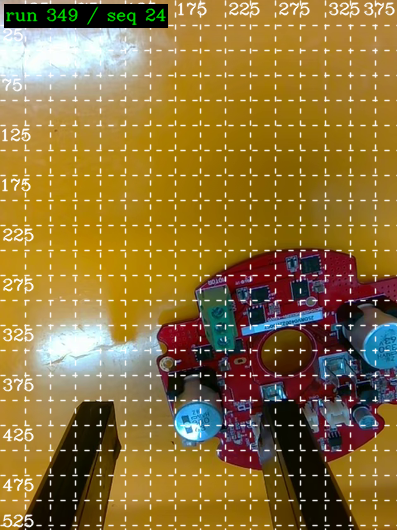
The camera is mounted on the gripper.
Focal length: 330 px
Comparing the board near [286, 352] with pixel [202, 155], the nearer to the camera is pixel [202, 155].
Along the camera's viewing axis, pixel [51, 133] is 8.9cm out.
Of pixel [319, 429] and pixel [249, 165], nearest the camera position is pixel [249, 165].
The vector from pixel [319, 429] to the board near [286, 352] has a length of 3.7cm.
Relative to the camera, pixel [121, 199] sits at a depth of 9.8cm.
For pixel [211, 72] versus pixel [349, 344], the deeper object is pixel [349, 344].
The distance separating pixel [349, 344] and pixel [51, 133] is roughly 11.6cm.
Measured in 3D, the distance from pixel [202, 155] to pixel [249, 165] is 1.4cm.
